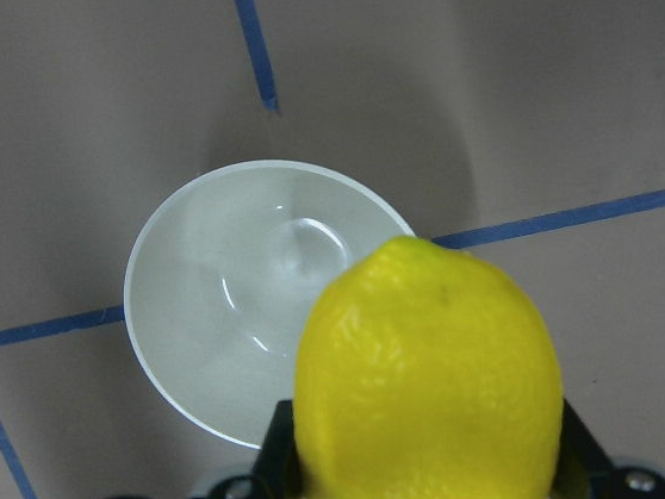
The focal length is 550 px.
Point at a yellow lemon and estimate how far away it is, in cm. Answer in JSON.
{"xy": [428, 382], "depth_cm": 12.8}
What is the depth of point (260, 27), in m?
0.296
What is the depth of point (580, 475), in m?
0.121
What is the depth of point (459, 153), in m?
0.311
